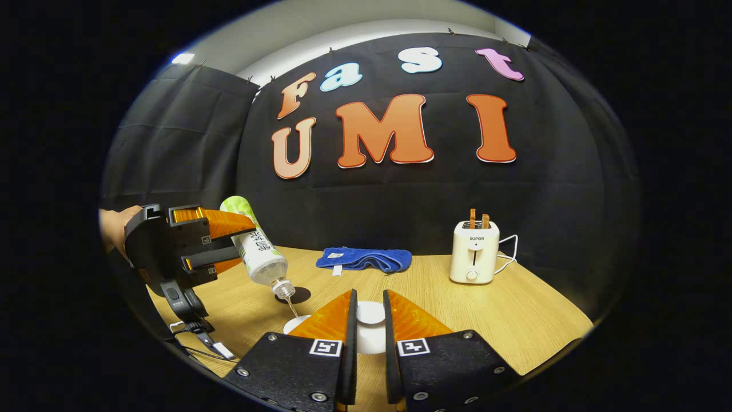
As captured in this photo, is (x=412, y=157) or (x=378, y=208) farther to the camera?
(x=378, y=208)

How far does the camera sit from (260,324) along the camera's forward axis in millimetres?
244

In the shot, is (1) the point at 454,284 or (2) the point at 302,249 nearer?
(1) the point at 454,284

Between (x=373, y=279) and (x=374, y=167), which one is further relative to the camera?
(x=374, y=167)

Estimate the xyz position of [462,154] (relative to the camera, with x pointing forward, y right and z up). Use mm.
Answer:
(499, 306, 206)

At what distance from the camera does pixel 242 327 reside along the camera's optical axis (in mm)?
217

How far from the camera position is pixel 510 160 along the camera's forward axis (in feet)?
1.385

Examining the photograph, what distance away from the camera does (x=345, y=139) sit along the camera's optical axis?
66.7cm

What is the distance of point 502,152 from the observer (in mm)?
429

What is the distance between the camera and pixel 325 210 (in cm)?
73.2

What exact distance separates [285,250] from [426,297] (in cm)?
68.5

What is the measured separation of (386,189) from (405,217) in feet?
0.421

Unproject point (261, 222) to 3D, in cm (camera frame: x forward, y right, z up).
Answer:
(87.2, -57.6, -7.0)

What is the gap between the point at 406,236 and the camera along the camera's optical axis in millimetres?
634

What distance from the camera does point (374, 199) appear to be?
2.133 ft

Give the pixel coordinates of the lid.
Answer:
(370, 313)

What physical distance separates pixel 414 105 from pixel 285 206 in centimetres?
73.8

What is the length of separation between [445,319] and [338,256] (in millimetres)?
476
